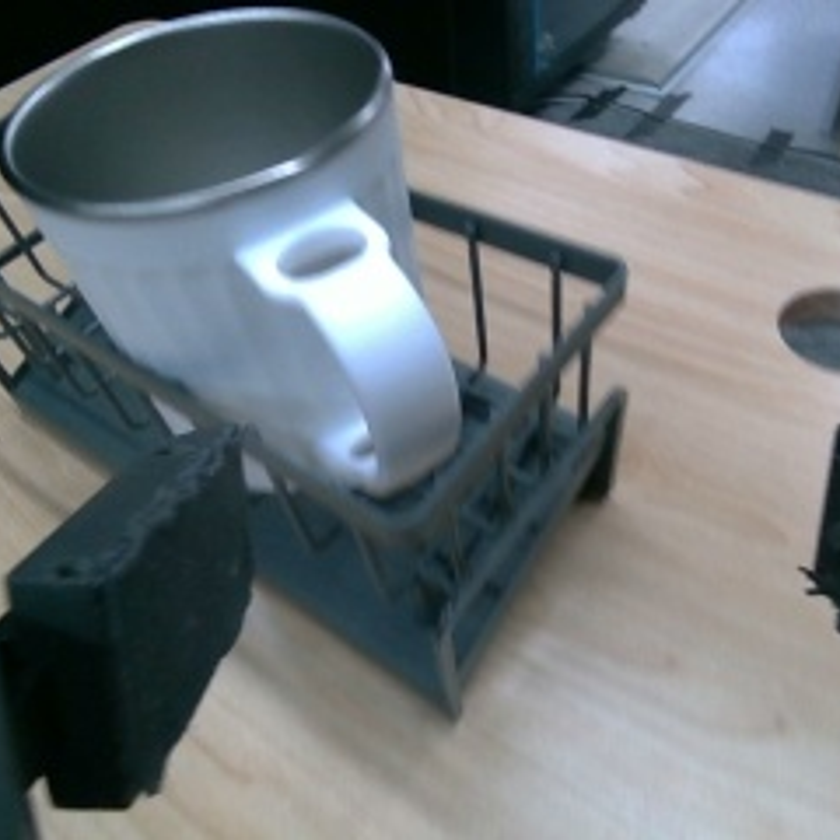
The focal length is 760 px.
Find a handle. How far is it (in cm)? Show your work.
Pixel: (327, 271)
Opposite edges: (309, 218), (412, 482)
Apparent size = sqrt((412 - 309)^2 + (482 - 218)^2) = 283 px
Physical size ≈ 5.8 cm
Distance = focal length * physical size / apparent size = 760 * 5.8 / 283 = 15.6 cm
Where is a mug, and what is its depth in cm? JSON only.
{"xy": [267, 260], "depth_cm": 14.8}
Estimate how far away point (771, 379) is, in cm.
29.3
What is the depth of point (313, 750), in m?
0.22
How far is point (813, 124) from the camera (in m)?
1.53
